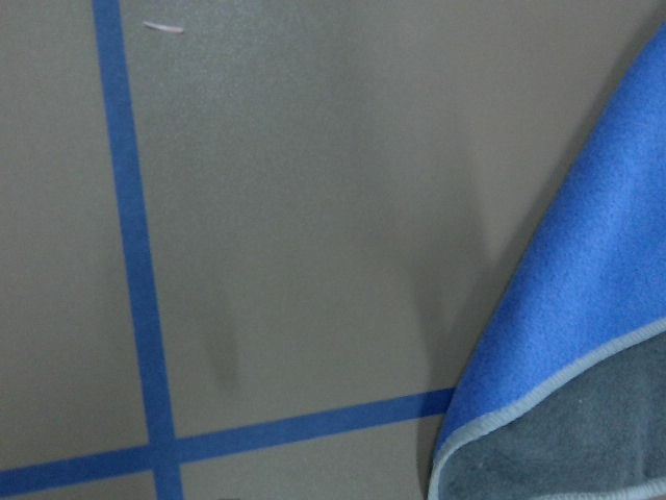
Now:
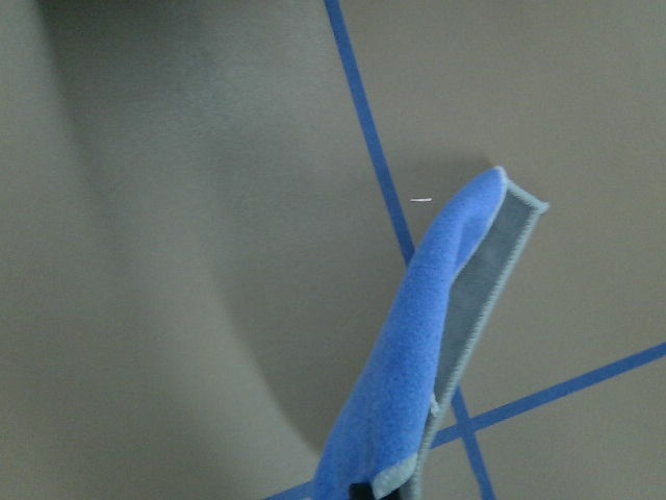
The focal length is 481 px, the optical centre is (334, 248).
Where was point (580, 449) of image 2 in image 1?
out of view
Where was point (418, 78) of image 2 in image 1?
out of view
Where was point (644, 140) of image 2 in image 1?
[597, 17]
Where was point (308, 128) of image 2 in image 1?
out of view
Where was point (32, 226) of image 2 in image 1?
out of view
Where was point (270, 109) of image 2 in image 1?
out of view
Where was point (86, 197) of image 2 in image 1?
out of view
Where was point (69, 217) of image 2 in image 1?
out of view
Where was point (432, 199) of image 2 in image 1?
[189, 35]
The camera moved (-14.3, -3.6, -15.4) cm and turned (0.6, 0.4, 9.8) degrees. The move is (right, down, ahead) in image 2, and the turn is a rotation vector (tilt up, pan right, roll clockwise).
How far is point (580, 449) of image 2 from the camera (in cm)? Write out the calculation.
Same point in image 1: out of view, so can't triangulate
Depth ≈ 35.5 cm
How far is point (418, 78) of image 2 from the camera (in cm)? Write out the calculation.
Same point in image 1: out of view, so can't triangulate
Depth ≈ 34.8 cm
